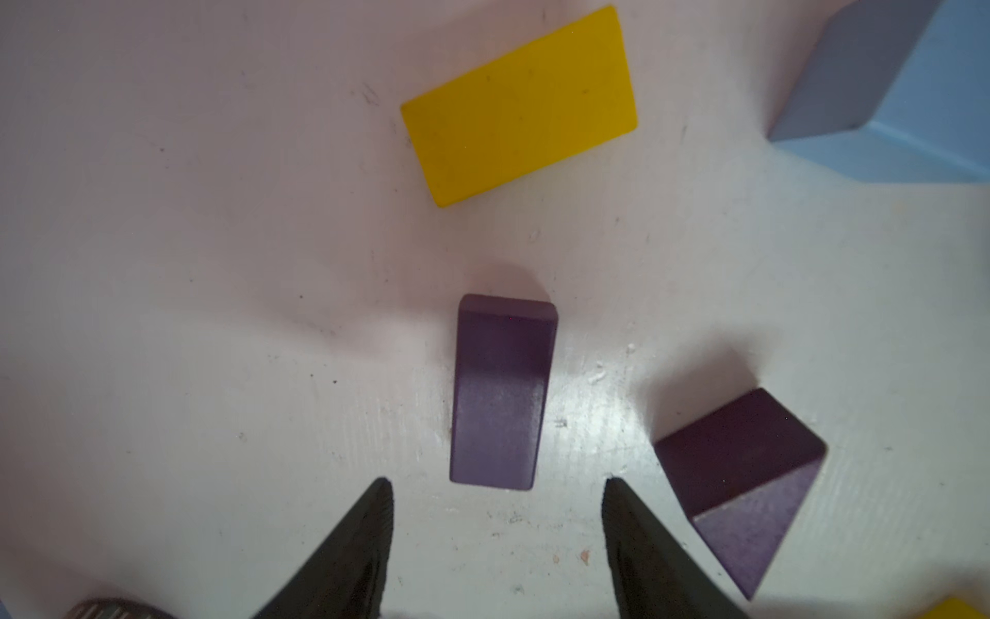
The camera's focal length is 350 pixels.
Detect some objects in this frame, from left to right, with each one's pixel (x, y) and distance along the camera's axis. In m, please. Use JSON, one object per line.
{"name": "purple rectangular block", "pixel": [505, 346], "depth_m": 0.103}
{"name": "yellow rectangular block", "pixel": [564, 93], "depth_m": 0.081}
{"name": "purple triangular block", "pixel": [741, 473], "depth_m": 0.100}

